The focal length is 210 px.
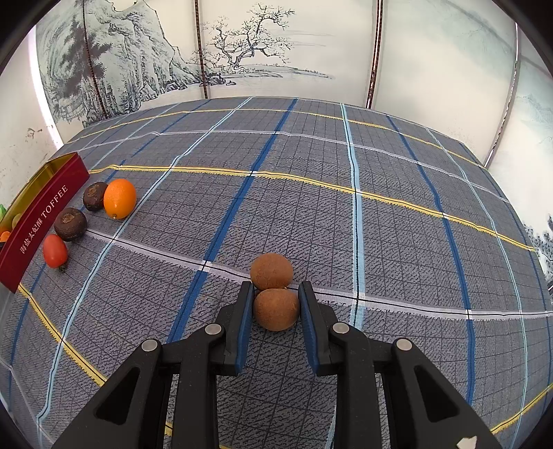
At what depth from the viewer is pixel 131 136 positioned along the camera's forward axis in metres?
0.325

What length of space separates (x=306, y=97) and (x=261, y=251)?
0.531 metres

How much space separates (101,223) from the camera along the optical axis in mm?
170

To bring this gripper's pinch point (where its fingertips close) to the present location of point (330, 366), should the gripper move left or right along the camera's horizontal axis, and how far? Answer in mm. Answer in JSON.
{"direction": "right", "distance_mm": 18}

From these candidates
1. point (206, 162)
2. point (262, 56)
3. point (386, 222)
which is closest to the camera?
point (386, 222)

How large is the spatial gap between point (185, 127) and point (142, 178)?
0.504 feet

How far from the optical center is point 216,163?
224 millimetres

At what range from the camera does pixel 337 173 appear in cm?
21.0

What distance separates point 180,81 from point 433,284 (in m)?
0.780

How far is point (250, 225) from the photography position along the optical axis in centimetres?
16.4

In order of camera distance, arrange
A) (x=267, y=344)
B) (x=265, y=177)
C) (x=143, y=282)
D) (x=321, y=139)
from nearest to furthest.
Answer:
1. (x=267, y=344)
2. (x=143, y=282)
3. (x=265, y=177)
4. (x=321, y=139)

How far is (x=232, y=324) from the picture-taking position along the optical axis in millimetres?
81

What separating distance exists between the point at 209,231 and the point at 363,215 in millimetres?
128

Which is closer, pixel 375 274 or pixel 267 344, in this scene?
pixel 267 344

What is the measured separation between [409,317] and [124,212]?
0.811 ft

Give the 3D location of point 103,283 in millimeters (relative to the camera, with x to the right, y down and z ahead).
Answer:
(-140, 40, 127)

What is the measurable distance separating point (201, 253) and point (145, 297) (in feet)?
0.175

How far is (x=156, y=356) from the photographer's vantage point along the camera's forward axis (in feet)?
0.188

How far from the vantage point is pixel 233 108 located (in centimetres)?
36.3

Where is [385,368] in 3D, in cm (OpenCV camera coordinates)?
(4.2, 5.0, 6.0)

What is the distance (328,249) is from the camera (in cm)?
14.9

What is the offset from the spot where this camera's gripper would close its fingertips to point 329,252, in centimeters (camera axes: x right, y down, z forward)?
(3.7, -2.4, 1.8)

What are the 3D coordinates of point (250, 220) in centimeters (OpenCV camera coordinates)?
(-1.9, -1.1, 16.7)

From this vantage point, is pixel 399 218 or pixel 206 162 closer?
pixel 399 218

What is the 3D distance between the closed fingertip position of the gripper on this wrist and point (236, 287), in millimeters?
26

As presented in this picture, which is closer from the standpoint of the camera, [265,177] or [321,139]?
[265,177]

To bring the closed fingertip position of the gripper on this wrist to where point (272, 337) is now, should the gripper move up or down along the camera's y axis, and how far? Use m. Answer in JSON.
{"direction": "down", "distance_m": 0.022}
